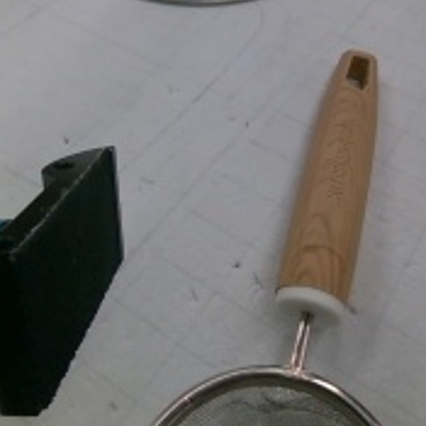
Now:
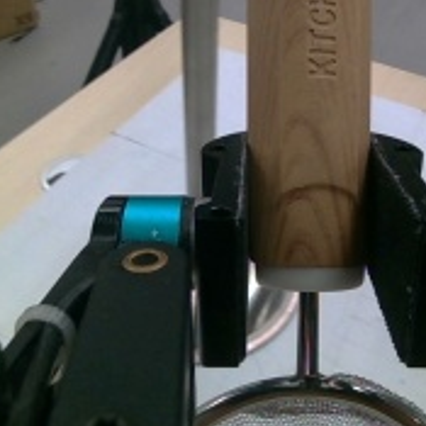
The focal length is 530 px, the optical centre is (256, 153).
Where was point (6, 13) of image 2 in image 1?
out of view
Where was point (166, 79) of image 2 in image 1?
out of view
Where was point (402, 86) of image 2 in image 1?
out of view
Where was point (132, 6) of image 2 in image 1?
out of view
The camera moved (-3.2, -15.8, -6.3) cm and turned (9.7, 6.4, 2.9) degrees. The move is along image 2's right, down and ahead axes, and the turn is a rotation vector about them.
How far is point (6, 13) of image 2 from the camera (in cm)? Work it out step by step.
Match in image 1: out of view, so can't triangulate
Estimated depth ≈ 178.7 cm
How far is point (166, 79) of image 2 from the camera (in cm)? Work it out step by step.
Match in image 1: out of view, so can't triangulate
Estimated depth ≈ 60.0 cm
